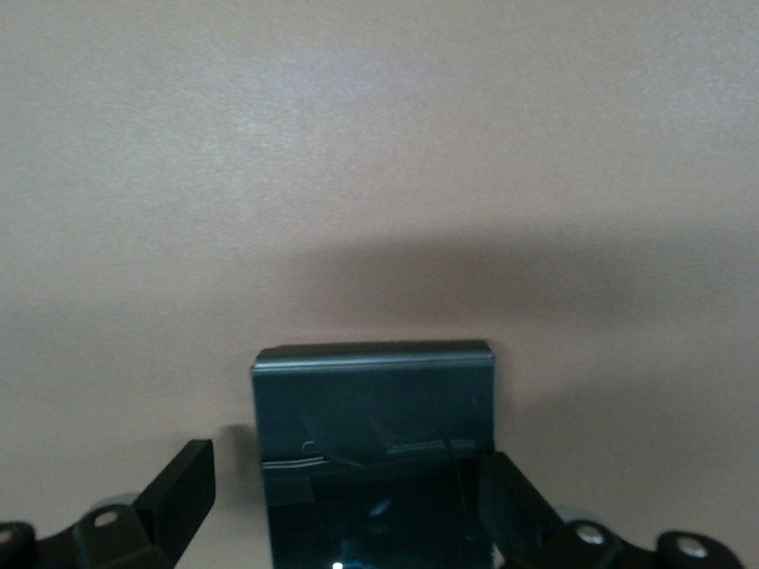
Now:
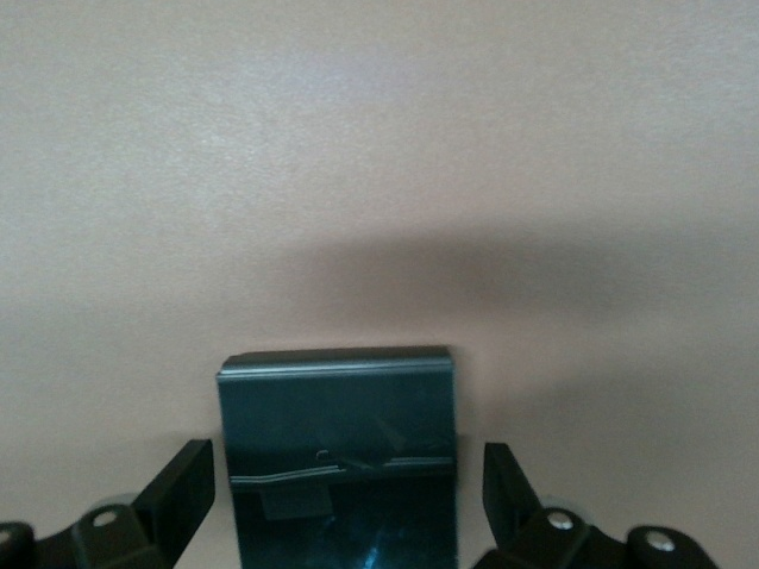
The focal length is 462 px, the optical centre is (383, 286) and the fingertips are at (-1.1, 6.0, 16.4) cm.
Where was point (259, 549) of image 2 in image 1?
[291, 546]
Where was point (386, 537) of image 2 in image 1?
[418, 536]
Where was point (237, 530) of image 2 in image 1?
[269, 526]
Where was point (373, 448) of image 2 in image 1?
[407, 443]
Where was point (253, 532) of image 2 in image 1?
[285, 529]
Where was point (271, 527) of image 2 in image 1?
[303, 525]
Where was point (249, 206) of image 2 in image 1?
[285, 195]
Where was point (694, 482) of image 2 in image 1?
[711, 484]
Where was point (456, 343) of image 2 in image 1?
[493, 337]
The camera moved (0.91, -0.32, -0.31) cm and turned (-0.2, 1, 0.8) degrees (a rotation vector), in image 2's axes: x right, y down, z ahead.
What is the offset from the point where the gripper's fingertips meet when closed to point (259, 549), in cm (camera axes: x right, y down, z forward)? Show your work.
Same point in image 1: (291, 546)
Lens distortion: small
Corrected for the turn = (291, 546) rotated by (0.2, -1, -0.8) degrees = (286, 546)
Disparity in x = 286 − 259 = 27 px
Pixels from centre = 286 − 383 = -97 px
Depth = (focal length × move right − pixels from centre × move ahead) ÷ disparity = (462 × 0.91 − (-97) × (-0.31)) ÷ 27 = (420.42 − 30.07) ÷ 27 = 390.35 ÷ 27 = 14.5 cm
Right of the camera = (x − centre x) × depth ÷ focal length = (259 − 383) × 14.5 ÷ 462 = -3.9 cm
Down from the camera = (y − centre y) × depth ÷ focal length = (549 − 286) × 14.5 ÷ 462 = 8.3 cm
From the fingertips = (right, down, depth) − fingertips = (-3.9, 8.3, 14.5) − (-1.1, 6.0, 16.4) = (-2.8, 2.3, -1.9) cm
Would closing now pinch that exact spot? no
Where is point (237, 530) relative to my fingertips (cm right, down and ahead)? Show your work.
Same point in image 1: (269, 526)
Lens distortion: small
Corrected for the turn = (269, 526) rotated by (0.2, -1, -0.8) degrees = (264, 527)
Disparity in x = 264 − 237 = 27 px
Pixels from centre = 264 − 383 = -119 px
Depth = (focal length × move right − pixels from centre × move ahead) ÷ disparity = (462 × 0.91 − (-119) × (-0.31)) ÷ 27 = (420.42 − 36.89) ÷ 27 = 383.53 ÷ 27 = 14.2 cm
Right of the camera = (x − centre x) × depth ÷ focal length = (237 − 383) × 14.2 ÷ 462 = -4.5 cm
Down from the camera = (y − centre y) × depth ÷ focal length = (530 − 286) × 14.2 ÷ 462 = 7.5 cm
From the fingertips = (right, down, depth) − fingertips = (-4.5, 7.5, 14.2) − (-1.1, 6.0, 16.4) = (-3.4, 1.5, -2.2) cm
Would closing now pinch that exact spot? maybe
